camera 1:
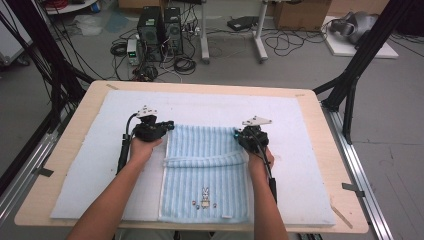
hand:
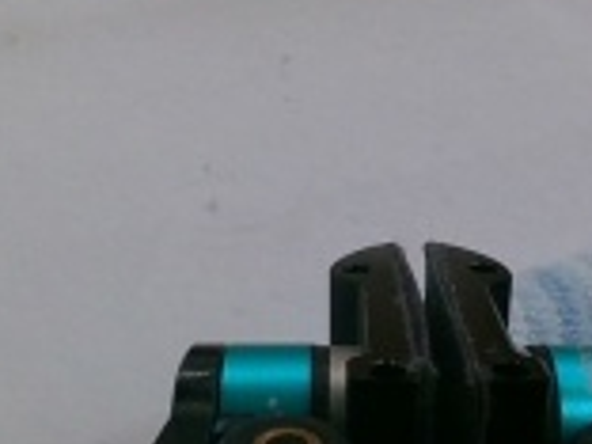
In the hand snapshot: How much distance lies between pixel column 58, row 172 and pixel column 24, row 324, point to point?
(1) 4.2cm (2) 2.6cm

(1) 4.2cm

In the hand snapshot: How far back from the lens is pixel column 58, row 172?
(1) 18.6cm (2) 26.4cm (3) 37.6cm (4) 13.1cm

(1) 18.6cm

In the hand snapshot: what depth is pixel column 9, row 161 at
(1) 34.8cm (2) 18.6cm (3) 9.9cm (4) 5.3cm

(2) 18.6cm

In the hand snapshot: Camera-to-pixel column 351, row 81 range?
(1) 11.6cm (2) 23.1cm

(2) 23.1cm

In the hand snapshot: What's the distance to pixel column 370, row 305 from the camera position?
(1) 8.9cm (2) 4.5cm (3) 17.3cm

(1) 8.9cm

